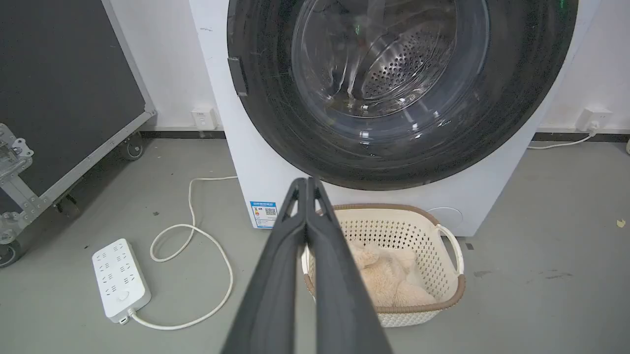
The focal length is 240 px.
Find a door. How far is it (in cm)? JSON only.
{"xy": [276, 98], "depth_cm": 42.3}
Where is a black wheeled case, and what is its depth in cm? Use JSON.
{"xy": [64, 88], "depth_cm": 71.5}
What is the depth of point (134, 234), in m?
0.75
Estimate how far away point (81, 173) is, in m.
0.78
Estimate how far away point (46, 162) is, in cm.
66.9
